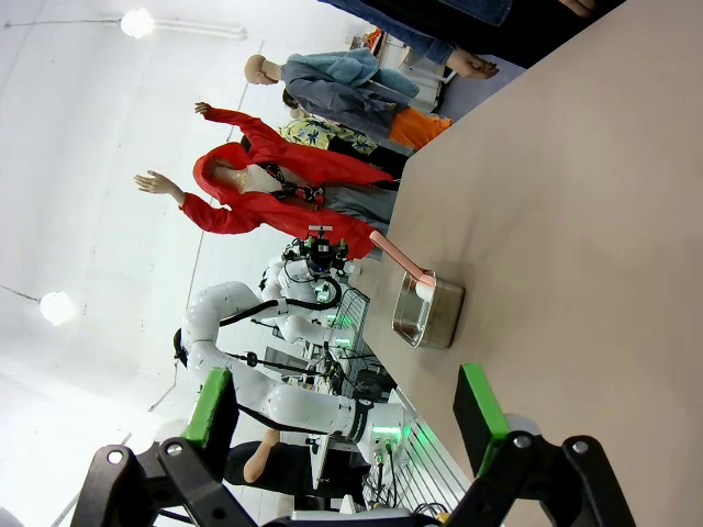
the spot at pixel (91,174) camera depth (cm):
407
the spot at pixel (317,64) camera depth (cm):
208
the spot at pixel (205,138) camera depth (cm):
458
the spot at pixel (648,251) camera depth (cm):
27
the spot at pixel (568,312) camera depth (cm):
37
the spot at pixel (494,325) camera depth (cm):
51
